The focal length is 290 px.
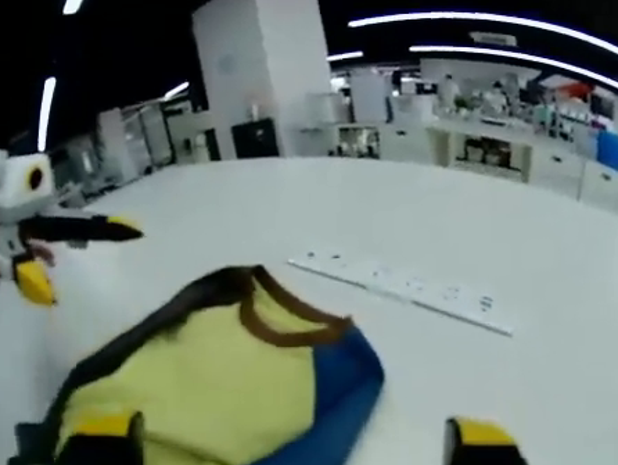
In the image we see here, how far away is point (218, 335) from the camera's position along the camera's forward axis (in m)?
0.272

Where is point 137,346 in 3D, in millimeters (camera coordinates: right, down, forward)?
(-167, 105, 232)

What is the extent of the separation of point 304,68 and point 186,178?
2206mm

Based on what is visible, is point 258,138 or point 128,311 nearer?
point 128,311

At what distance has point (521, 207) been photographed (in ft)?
1.625

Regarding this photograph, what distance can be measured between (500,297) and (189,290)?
36.4 centimetres

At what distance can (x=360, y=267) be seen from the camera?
1.189 feet

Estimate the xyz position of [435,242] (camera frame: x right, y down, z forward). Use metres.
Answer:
(0.185, 0.009, 0.399)

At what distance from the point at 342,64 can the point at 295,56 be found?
3.635 m

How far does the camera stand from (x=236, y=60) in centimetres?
251.6

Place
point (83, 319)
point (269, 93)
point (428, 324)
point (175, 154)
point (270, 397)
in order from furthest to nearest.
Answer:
1. point (175, 154)
2. point (269, 93)
3. point (83, 319)
4. point (428, 324)
5. point (270, 397)

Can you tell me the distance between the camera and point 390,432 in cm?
16.4

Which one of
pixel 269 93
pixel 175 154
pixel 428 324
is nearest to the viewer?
pixel 428 324

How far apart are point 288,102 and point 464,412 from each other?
287.7 centimetres

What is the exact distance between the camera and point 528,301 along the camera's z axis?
0.256 m

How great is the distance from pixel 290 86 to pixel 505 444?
299.2 cm

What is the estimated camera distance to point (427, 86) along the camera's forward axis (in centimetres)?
540.7

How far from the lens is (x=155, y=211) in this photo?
2.548 ft

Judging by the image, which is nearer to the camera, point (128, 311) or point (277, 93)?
point (128, 311)

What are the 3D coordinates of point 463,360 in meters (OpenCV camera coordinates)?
(0.137, 0.104, 0.210)

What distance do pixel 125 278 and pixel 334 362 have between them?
399mm

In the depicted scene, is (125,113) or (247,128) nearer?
(247,128)

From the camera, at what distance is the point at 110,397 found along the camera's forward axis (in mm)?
163
